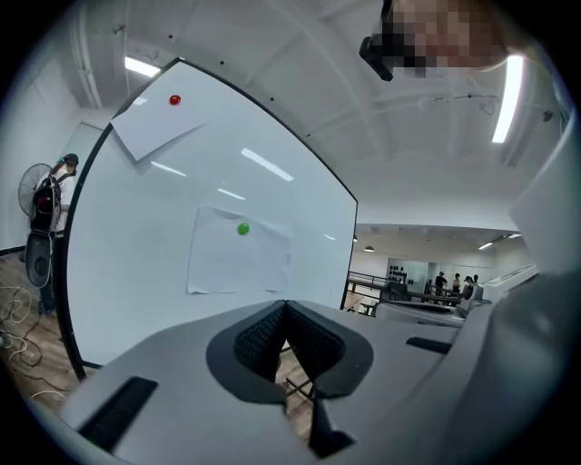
How much farther from the camera is the spot at pixel <400, 180> than the paper at <238, 263>?
(A) 41.1 inches (B) 81.8 inches (C) 20.6 inches
Answer: (B)
Which lies at a shorter distance from the camera: the spot at pixel <165, 241> or the green magnet at <242, 229>?
(A) the green magnet at <242, 229> (B) the spot at pixel <165, 241>
Answer: (B)
Estimate depth: the spot at pixel <418, 221>.
(A) 47.6 inches (B) 80.0 inches (C) 28.3 inches
Answer: (B)
Is the spot at pixel <207, 202> further back in the scene than the spot at pixel <396, 202>?
(A) Yes (B) No
Answer: (B)
In terms of depth, which comes first from the camera: the spot at pixel <383, 213> or the spot at pixel <277, 287>?
(A) the spot at pixel <383, 213> (B) the spot at pixel <277, 287>
Answer: (B)
Distance between the paper at <238, 263> and the green magnet at <242, 229> please
(A) 3.6 inches (B) 2.0 inches (C) 1.1 inches
Answer: (A)
